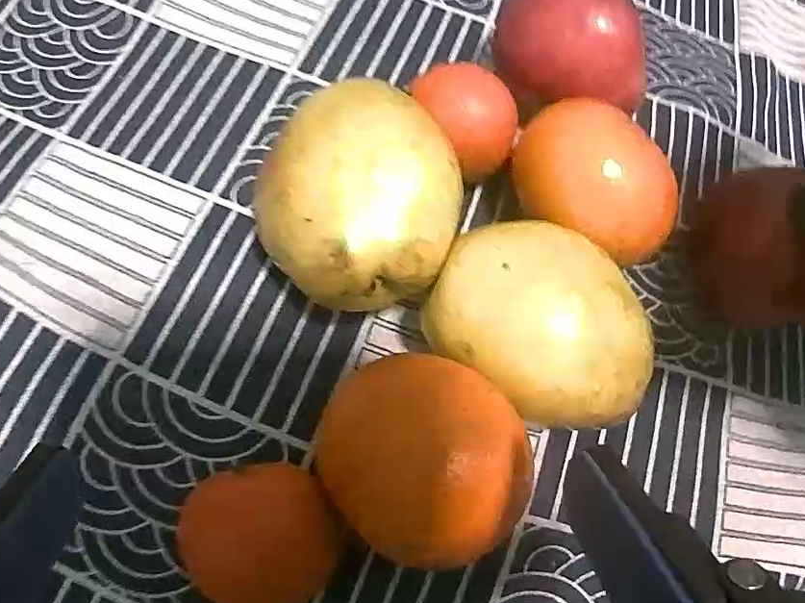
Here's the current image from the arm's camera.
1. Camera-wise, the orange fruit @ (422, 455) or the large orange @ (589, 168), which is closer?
the orange fruit
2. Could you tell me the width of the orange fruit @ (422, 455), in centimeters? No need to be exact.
5cm
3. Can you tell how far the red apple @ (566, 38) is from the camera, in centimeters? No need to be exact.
20cm
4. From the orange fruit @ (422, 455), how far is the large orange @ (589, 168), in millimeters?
109mm
